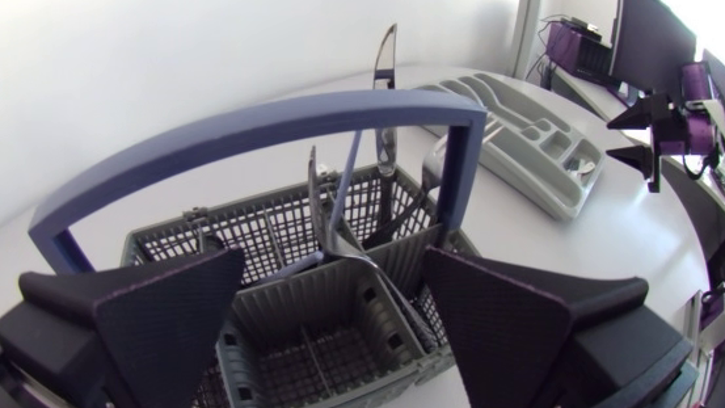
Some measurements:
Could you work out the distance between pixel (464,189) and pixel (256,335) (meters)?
Around 0.172 m.
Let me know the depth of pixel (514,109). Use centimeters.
It's about 59.0 cm away.
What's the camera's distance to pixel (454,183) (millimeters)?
Its depth is about 160 mm.
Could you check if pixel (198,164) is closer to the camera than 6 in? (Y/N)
Y
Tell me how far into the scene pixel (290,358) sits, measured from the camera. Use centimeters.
Around 22.0 cm.
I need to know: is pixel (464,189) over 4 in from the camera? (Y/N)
Y
